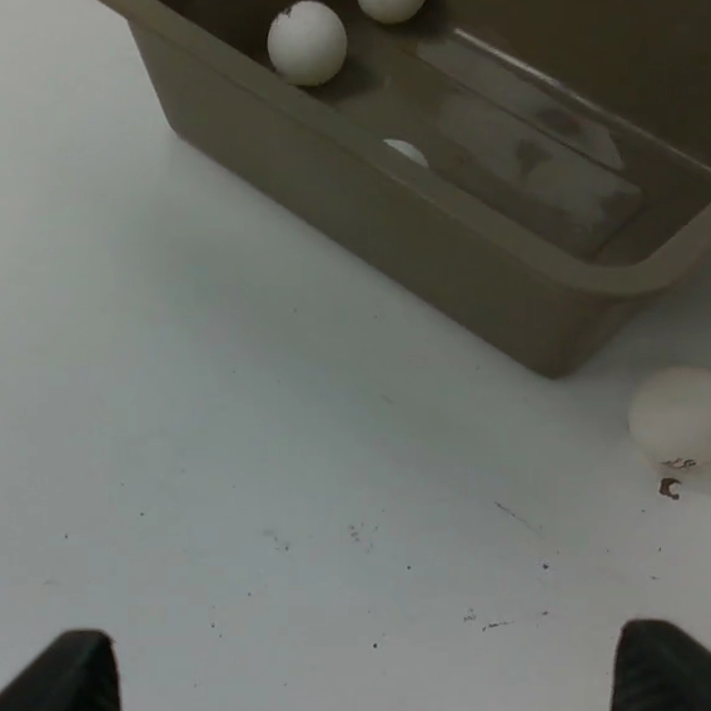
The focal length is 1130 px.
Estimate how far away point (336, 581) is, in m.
0.417
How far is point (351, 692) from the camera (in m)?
0.391
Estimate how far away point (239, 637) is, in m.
0.402
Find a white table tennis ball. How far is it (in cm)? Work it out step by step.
Pixel: (684, 403)
Opposite edges: (683, 367), (683, 468)
Size in the image = 468 - 367 = 101 px
Physical size: about 3.9 cm
Distance from the camera = focal length * physical size / size in the image = 1130 * 3.9 / 101 = 43.6 cm
